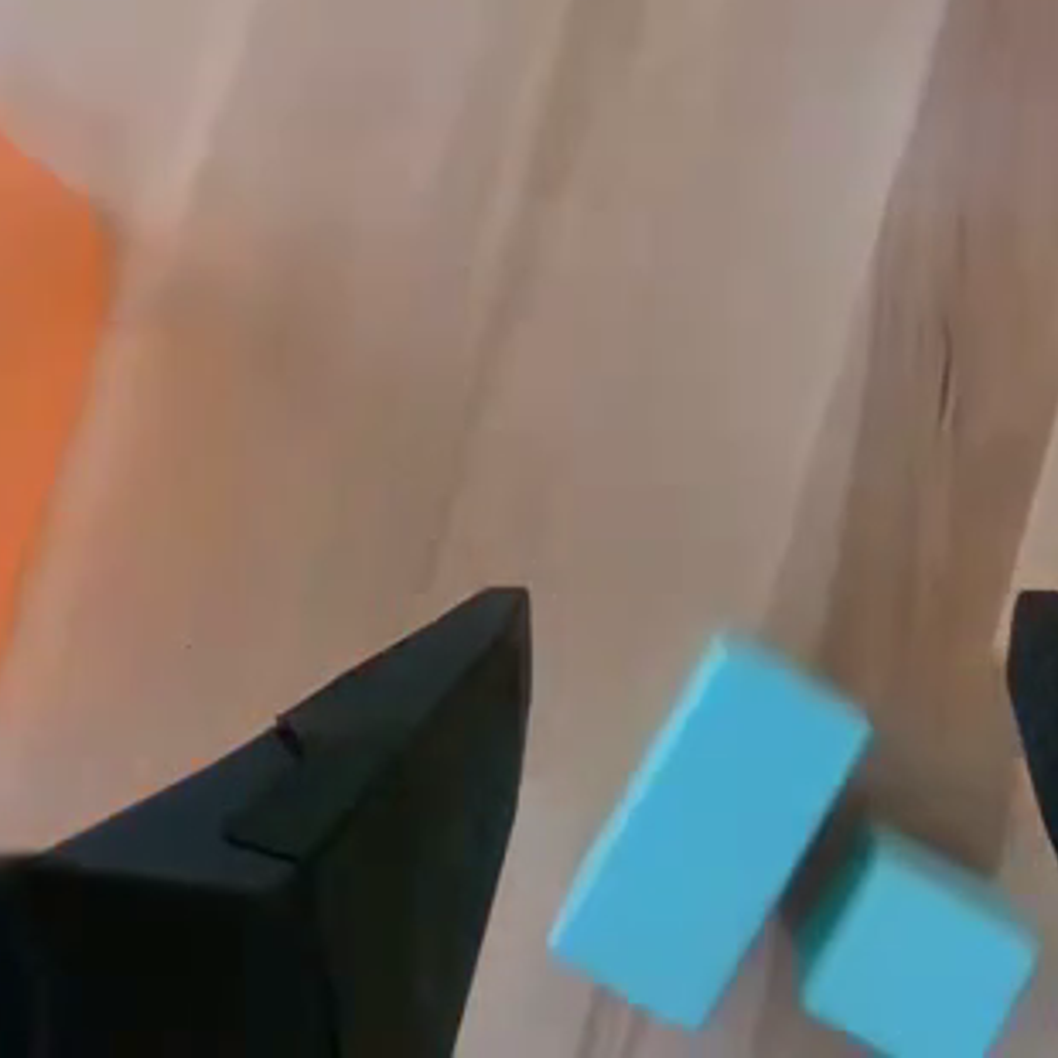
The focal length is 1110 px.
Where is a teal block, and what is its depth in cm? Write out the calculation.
Pixel: (755, 752)
Endpoints: (616, 990), (802, 672)
Apparent span = √((802 - 616)² + (990 - 672)²) = 368 px
Real span ≈ 6.2 cm
Distance from the camera = focal length · real span / apparent span = 1110 · 6.2 / 368 = 18.7 cm
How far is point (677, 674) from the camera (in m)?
0.22
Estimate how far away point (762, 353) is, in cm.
21.8
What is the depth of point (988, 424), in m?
0.22
